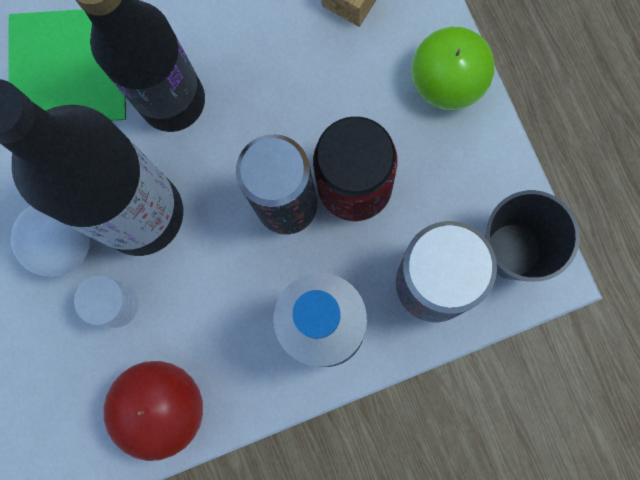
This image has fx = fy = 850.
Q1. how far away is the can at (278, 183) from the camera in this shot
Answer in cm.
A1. 59.7 centimeters

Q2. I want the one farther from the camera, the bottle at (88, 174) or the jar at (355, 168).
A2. the jar

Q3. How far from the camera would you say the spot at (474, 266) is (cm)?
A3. 59.5 centimeters

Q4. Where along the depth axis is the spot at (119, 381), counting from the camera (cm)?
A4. 65.6 centimeters

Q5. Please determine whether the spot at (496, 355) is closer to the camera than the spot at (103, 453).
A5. no

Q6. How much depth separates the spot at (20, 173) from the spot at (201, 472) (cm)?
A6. 100.2 centimeters

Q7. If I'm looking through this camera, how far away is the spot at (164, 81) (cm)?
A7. 63.6 centimeters

